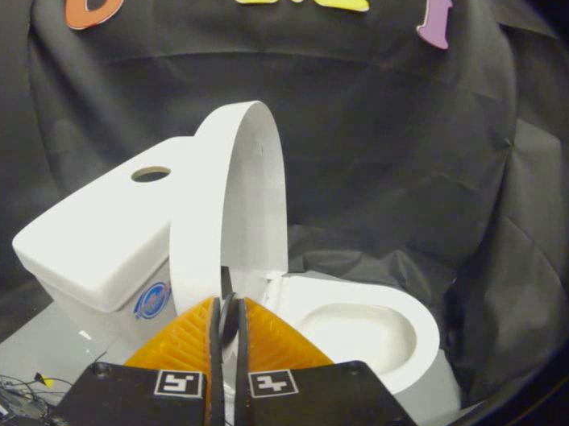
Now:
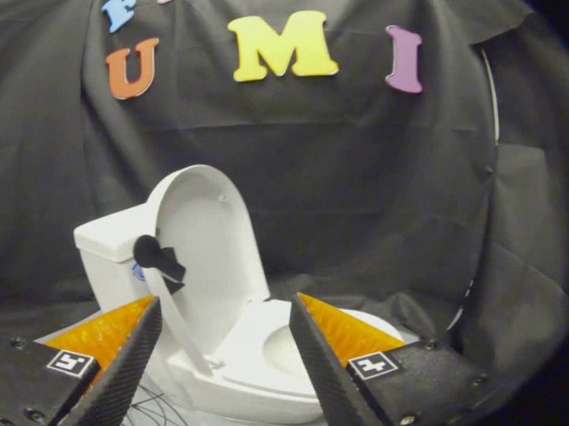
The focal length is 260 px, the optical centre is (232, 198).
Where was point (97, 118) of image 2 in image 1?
[47, 55]
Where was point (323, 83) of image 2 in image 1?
[348, 18]
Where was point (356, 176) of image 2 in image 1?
[370, 123]
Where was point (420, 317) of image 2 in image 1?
[418, 279]
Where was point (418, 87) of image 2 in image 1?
[445, 44]
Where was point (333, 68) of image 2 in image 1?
[362, 4]
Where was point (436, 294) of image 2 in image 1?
[435, 255]
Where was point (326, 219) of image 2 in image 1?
[330, 168]
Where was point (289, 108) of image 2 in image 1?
[304, 39]
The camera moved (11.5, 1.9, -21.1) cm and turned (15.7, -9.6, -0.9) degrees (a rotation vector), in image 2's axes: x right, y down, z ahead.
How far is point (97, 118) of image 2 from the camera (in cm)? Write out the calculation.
In image 1: (47, 55)
Lens distortion: too large to triangulate
Depth ≈ 122.7 cm
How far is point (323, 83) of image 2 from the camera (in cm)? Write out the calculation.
In image 1: (348, 18)
Lens distortion: too large to triangulate
Depth ≈ 82.9 cm
